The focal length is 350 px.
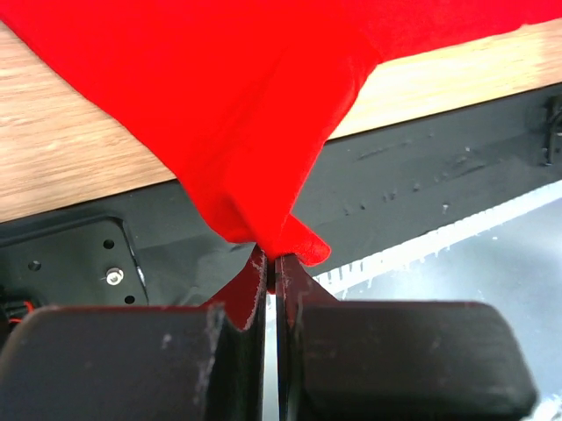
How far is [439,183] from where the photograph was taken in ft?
1.020

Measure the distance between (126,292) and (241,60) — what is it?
6.54 inches

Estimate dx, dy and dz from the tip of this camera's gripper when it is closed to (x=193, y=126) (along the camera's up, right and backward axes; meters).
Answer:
(0.070, -0.050, -0.058)

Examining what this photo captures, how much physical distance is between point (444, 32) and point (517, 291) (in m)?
0.309

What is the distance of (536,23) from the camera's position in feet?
1.018

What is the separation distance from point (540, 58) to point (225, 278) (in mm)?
356

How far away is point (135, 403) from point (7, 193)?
0.215 m

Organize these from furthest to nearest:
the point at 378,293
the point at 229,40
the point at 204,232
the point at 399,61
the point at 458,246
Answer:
1. the point at 458,246
2. the point at 378,293
3. the point at 399,61
4. the point at 204,232
5. the point at 229,40

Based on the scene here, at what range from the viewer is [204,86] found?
8.17 inches

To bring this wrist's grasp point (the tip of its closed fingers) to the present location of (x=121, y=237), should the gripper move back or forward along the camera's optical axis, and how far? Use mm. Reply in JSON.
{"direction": "forward", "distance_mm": 67}

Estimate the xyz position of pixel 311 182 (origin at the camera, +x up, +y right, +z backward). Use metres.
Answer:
(0.022, 0.022, -0.259)

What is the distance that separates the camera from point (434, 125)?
0.294m

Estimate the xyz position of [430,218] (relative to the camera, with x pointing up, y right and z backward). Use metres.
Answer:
(-0.006, 0.137, -0.317)

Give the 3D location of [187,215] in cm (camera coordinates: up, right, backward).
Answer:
(-0.2, -6.3, -22.9)

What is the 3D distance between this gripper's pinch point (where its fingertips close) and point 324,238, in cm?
13.1

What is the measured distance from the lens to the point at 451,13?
0.895 feet

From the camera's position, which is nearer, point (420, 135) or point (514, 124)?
point (420, 135)

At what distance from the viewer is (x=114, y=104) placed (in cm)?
19.5

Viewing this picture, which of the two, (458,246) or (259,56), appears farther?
(458,246)

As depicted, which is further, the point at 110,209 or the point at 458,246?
the point at 458,246

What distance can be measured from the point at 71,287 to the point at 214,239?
0.092 m

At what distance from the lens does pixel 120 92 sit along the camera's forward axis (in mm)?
194

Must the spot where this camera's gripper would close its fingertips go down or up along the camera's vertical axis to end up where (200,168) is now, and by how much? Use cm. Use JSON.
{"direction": "up", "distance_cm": 4.4}

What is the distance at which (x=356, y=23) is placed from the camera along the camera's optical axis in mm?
242

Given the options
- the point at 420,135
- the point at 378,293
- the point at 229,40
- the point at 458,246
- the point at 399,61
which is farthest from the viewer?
the point at 458,246

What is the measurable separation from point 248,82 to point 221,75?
0.054 feet

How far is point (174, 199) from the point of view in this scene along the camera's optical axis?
0.224 m
